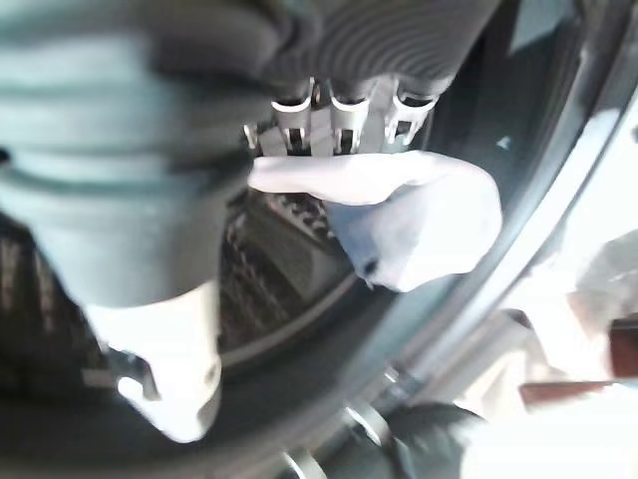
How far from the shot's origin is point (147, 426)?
17.7cm

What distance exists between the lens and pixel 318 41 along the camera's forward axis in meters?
0.054

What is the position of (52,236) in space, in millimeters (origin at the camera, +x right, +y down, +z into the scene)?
(-45, -3, 56)

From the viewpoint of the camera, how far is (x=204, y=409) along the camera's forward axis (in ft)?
0.308

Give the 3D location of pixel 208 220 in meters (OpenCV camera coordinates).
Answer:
(-0.019, -0.007, 0.063)

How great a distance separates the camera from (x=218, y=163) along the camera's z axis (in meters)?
0.058

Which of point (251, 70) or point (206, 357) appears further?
point (206, 357)

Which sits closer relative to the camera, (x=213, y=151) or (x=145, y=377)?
(x=213, y=151)

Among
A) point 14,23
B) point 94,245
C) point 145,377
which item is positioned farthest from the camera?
point 145,377

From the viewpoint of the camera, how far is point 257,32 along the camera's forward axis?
47 millimetres

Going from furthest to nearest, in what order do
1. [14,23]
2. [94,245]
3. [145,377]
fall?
[145,377]
[94,245]
[14,23]

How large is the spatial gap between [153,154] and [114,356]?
55 millimetres

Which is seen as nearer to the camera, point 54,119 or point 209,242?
point 54,119

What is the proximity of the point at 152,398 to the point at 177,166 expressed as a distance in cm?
6.6

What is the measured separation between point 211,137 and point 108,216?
22 millimetres

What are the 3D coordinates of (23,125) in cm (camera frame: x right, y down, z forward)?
(-4.1, -1.9, 4.6)

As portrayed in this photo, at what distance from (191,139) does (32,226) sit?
0.108 ft

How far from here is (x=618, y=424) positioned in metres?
0.173

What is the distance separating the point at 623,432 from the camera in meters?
0.171

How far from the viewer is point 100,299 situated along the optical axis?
6.6cm

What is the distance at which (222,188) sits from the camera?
2.40 inches

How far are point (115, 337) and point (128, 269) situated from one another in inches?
0.82

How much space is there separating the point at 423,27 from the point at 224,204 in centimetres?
5.0
